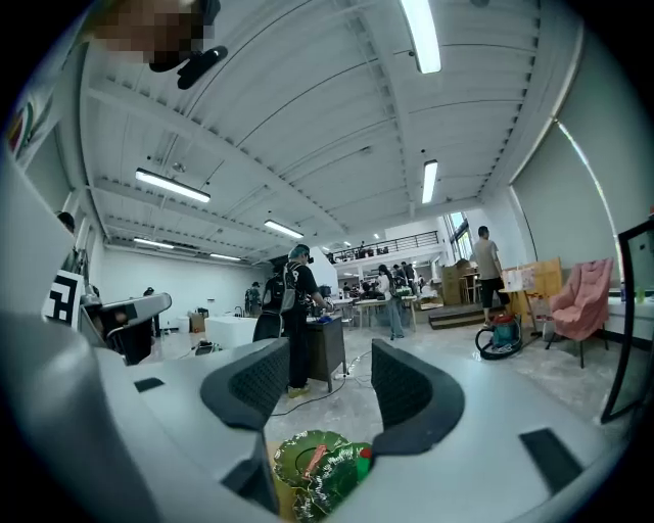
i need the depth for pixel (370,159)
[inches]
Approximately 79.2in
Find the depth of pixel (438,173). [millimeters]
Approximately 2210mm
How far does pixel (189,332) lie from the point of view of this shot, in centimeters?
Approximately 367.4cm
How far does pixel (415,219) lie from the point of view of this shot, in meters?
Approximately 3.595m
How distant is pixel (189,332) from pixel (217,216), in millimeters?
Approximately 3799mm
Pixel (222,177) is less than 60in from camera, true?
No
